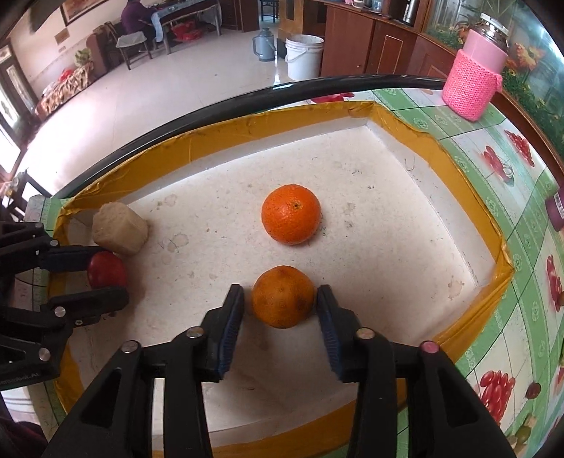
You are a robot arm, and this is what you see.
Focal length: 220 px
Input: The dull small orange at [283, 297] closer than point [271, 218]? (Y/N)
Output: Y
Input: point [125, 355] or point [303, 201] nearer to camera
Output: point [125, 355]
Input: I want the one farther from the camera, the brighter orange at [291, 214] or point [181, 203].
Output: point [181, 203]
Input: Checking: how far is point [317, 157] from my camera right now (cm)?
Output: 17.0
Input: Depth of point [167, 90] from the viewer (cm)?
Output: 156.7
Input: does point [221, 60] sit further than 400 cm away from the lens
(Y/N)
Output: N
